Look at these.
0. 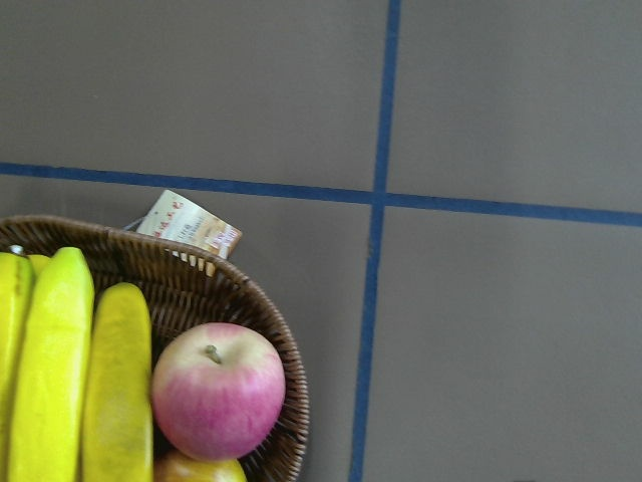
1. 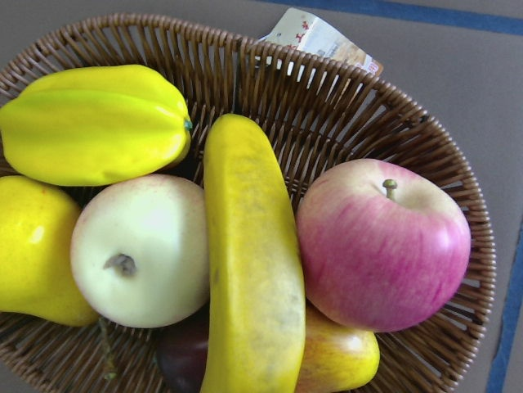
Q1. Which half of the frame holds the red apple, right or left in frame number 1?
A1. Right.

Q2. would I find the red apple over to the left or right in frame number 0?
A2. Left.

